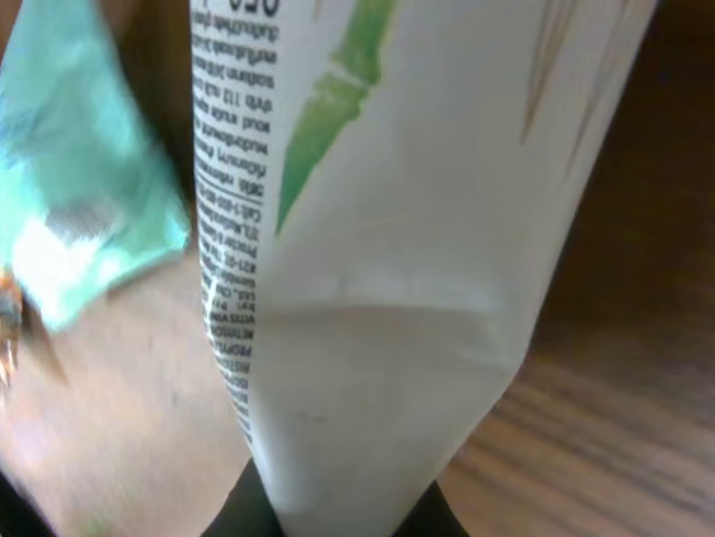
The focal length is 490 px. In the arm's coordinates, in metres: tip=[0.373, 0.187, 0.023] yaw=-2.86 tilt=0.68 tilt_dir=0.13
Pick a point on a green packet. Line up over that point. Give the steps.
Green packet: pixel (82, 206)
Where the gripper would land: (409, 383)
Gap right in the picture ≈ -0.078 m
Gap up in the picture ≈ 0.038 m
Picture right, in the arm's axes = (cos(yaw), sin(yaw)) = (cos(-2.86), sin(-2.86)) = (-0.961, -0.278)
Picture up, in the arm's axes = (-sin(yaw), cos(yaw)) = (0.278, -0.961)
Move = gap right · picture right + gap up · picture up = -0.078 · (-0.961, -0.278) + 0.038 · (0.278, -0.961) = (0.086, -0.015) m
Target = tip + move = (0.373, 0.187) + (0.086, -0.015) = (0.459, 0.172) m
Length of the move = √(0.086² + (-0.015)²) = 0.087 m
Lined up before the move (within 0.02 m)? 0.087 ≥ 0.02, so no
